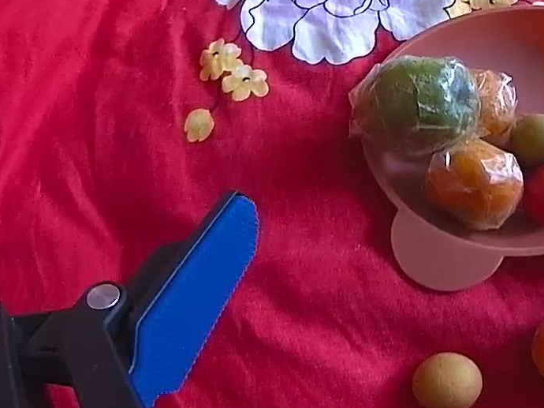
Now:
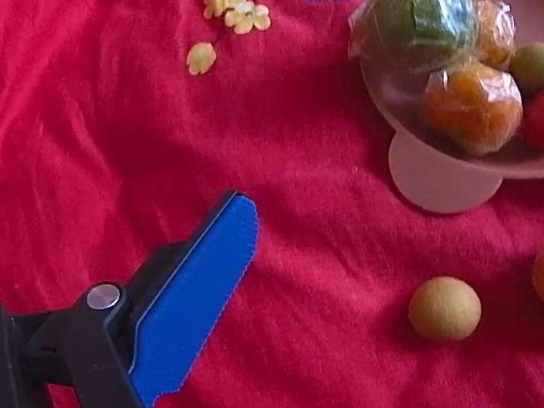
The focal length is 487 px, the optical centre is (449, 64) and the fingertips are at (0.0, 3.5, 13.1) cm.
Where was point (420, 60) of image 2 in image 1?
[423, 143]
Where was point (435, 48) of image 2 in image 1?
[438, 132]
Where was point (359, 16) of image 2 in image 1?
[360, 94]
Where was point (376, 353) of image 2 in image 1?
out of view
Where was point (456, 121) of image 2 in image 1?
[458, 200]
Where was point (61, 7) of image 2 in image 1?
[54, 61]
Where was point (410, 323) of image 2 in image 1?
[413, 396]
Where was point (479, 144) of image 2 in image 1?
[481, 222]
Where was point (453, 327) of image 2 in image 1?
[455, 400]
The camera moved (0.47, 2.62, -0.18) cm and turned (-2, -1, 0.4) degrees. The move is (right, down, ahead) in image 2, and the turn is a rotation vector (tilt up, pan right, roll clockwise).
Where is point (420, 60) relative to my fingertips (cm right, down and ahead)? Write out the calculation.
Same point in image 1: (423, 143)
Lens distortion: small
Without the rotation = (423, 143) rotated by (2, 1, -0.4) degrees = (432, 126)
Parallax in y = 126 - 60 = 66 px
Pixels from centre = 126 - 64 = 62 px
Depth = (focal length × move down - pixels from centre × move ahead) / parallax = (487 × 2.62 - 62 × (-0.18)) / 66 = (1275.94 - (-11.16)) / 66 = 1287.1 / 66 = 19.5 cm
Right of the camera = (x - centre x) × depth / focal length = (420 - 449) × 19.5 / 487 = -1.2 cm
Down from the camera = (y - centre y) × depth / focal length = (60 - 64) × 19.5 / 487 = -0.2 cm
From the fingertips = (right, down, depth) - fingertips = (-1.2, -0.2, 19.5) - (0.0, 3.5, 13.1) = (-1.2, -3.7, 6.4) cm
Between the fingers? no
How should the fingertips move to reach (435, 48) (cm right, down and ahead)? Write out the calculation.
Same point in image 1: (438, 132)
Lens distortion: small
Without the rotation = (438, 132) rotated by (2, 1, -0.4) degrees = (447, 115)
Parallax in y = 115 - 48 = 67 px
Pixels from centre = 115 - 64 = 51 px
Depth = (focal length × move down - pixels from centre × move ahead) / parallax = (487 × 2.62 - 51 × (-0.18)) / 67 = (1275.94 - (-9.18)) / 67 = 1285.12 / 67 = 19.2 cm
Right of the camera = (x - centre x) × depth / focal length = (435 - 449) × 19.2 / 487 = -0.6 cm
Down from the camera = (y - centre y) × depth / focal length = (48 - 64) × 19.2 / 487 = -0.6 cm
From the fingertips = (right, down, depth) - fingertips = (-0.6, -0.6, 19.2) - (0.0, 3.5, 13.1) = (-0.6, -4.1, 6.1) cm
Between the fingers? no
